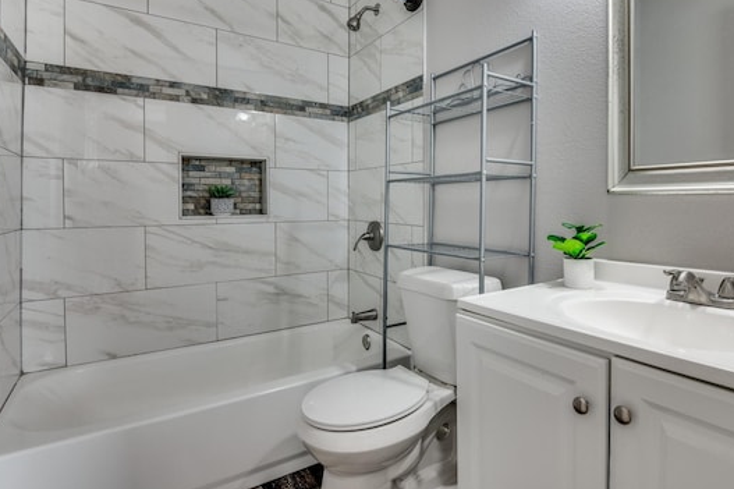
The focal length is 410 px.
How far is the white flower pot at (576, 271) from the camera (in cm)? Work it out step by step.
Edge pixels: (563, 273), (594, 273)
True span ≈ 9.2 cm
Span in pixels = 594 - 563 = 31 px
Depth = focal length · true span / span in pixels = 410 · 9.2 / 31 = 121.7 cm
